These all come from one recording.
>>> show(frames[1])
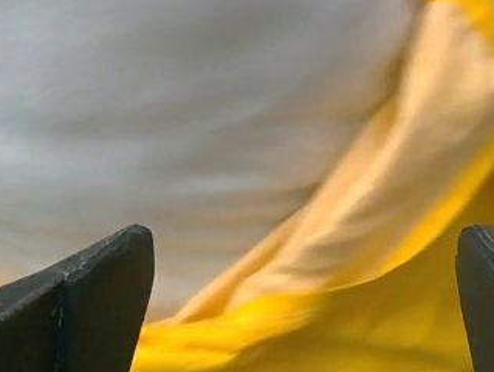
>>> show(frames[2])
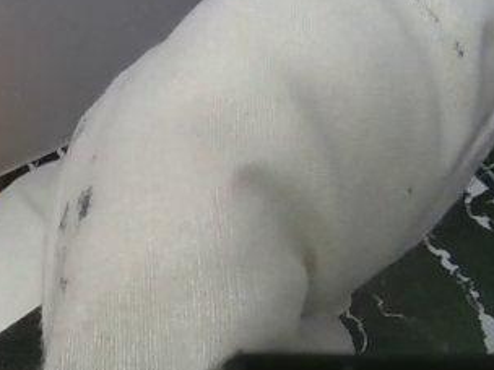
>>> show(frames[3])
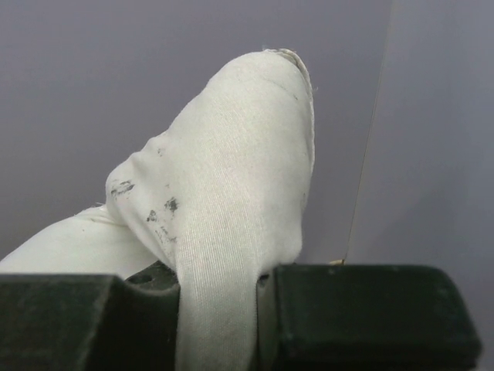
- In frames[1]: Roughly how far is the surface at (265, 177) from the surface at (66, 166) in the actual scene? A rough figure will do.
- 72 millimeters.
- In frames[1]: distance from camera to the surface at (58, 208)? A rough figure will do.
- 239 millimeters.
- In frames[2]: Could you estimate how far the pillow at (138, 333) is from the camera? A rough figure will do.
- 72 millimeters.
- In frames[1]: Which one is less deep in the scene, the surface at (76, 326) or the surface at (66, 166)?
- The surface at (76, 326).
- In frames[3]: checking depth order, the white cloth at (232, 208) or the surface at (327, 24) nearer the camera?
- The white cloth at (232, 208).
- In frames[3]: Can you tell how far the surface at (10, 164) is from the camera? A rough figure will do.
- 474 millimeters.
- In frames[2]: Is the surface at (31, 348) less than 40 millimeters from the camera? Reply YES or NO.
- NO.
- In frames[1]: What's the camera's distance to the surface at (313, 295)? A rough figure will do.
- 228 millimeters.
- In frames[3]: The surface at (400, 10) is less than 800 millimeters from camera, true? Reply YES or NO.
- YES.
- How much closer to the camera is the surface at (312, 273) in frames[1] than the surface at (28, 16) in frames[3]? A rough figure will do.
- 157 millimeters.
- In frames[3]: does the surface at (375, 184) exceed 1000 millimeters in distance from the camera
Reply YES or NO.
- NO.
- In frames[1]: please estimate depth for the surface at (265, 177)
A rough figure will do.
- 232 millimeters.
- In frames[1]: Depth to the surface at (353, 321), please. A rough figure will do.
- 249 millimeters.
